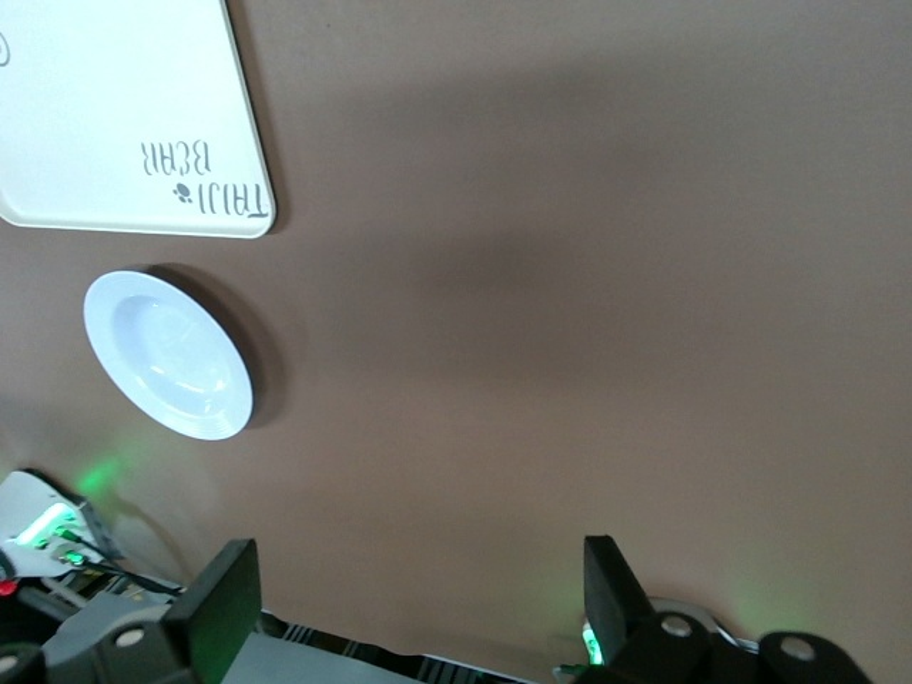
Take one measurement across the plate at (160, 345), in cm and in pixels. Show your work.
True span ~ 21.9 cm
Opposite edges: (95, 282), (242, 429)
Apparent span = sqrt((242 - 95)**2 + (429 - 282)**2) = 208 px
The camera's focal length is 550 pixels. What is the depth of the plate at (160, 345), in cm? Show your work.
Distance from the camera = focal length * true span / apparent span = 550 * 21.9 / 208 = 57.9 cm
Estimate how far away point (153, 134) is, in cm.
49.2
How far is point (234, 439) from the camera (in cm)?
69.6
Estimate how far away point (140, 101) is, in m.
0.479
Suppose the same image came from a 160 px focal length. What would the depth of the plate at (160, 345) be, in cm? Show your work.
Distance from the camera = focal length * true span / apparent span = 160 * 21.9 / 208 = 16.8 cm
